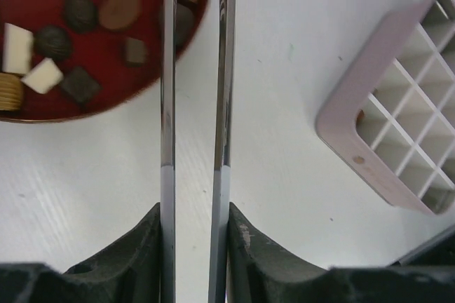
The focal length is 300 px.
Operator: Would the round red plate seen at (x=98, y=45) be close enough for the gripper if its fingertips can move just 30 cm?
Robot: yep
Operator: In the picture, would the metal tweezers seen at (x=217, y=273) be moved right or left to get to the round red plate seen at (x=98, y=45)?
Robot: left
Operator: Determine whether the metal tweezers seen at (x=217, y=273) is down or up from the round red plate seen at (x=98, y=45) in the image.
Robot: down
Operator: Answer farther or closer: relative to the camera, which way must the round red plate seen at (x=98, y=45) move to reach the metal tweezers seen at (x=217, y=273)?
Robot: closer
